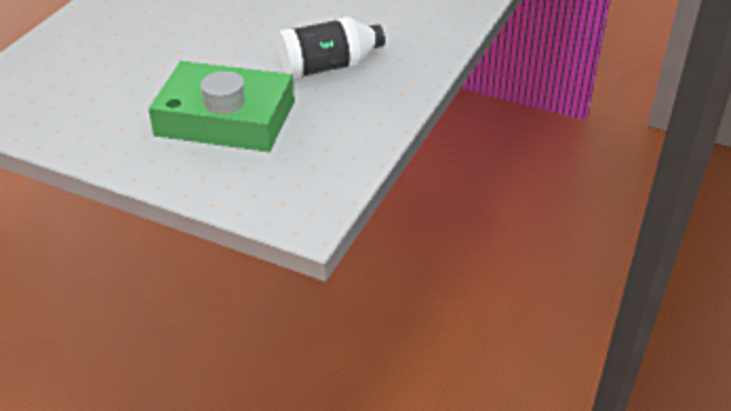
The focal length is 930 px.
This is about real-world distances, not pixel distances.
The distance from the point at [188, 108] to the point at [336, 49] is 21 cm.
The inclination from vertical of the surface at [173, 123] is 1 degree.
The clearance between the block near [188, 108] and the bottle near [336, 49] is 3 cm.
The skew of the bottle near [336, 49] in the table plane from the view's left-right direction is 20 degrees.
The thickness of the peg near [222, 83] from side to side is 5 cm.
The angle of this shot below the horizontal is 42 degrees.
